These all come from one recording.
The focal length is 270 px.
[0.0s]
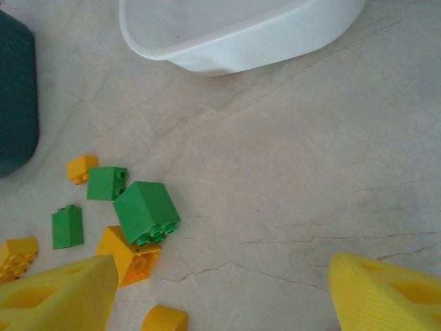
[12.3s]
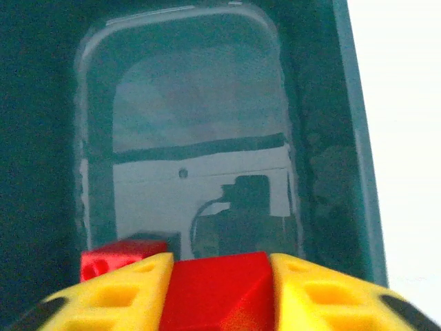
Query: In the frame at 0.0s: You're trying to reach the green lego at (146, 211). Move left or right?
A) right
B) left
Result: B
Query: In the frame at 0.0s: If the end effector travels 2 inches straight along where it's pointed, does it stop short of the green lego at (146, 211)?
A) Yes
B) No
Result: A
